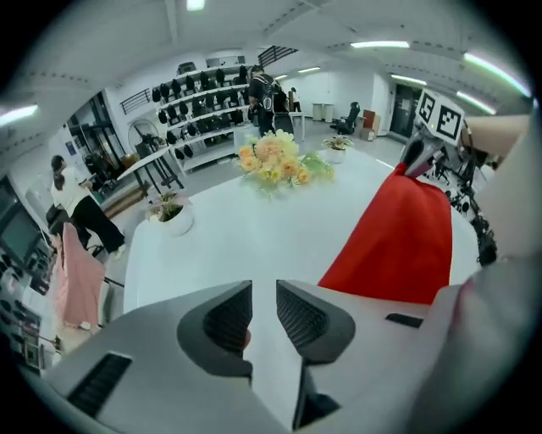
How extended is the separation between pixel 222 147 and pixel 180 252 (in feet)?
10.65

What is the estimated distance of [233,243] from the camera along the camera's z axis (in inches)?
7.65

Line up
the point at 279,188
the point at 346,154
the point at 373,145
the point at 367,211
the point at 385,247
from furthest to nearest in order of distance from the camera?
the point at 373,145, the point at 346,154, the point at 279,188, the point at 367,211, the point at 385,247

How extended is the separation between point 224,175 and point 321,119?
16.282 ft

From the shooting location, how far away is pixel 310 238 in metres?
0.19

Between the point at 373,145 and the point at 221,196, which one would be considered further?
the point at 373,145

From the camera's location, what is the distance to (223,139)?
3.07 meters

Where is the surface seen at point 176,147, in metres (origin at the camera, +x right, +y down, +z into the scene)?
(-1.692, -1.279, 1.888)

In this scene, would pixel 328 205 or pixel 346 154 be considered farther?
pixel 346 154

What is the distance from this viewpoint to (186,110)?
162.1 centimetres

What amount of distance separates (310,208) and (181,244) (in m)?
0.24

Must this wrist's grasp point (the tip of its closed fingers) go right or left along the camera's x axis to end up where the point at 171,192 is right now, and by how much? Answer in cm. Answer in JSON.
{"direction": "left", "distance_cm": 17.4}

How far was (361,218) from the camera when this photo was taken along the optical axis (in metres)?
0.20

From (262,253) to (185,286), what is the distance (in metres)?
0.12

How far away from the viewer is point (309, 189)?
270mm

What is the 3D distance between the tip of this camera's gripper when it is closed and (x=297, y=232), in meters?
0.10

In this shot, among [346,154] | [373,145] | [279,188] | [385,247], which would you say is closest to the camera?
[385,247]

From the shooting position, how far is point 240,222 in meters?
0.22

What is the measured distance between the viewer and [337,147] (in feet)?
1.02

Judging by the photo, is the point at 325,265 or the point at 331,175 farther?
the point at 331,175

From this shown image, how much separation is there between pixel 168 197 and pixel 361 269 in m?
0.30

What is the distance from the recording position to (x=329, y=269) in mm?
148

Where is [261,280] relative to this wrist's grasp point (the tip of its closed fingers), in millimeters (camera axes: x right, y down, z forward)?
(-17, 27, 43)

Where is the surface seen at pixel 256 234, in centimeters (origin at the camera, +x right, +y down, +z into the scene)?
(-2.0, 2.8, 20.3)

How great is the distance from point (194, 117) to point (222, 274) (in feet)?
9.22

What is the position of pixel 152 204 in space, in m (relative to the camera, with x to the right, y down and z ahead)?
(-0.181, -0.019, 0.157)

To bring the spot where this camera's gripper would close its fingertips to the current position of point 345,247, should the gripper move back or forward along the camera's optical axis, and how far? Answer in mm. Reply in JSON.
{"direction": "forward", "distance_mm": 57}
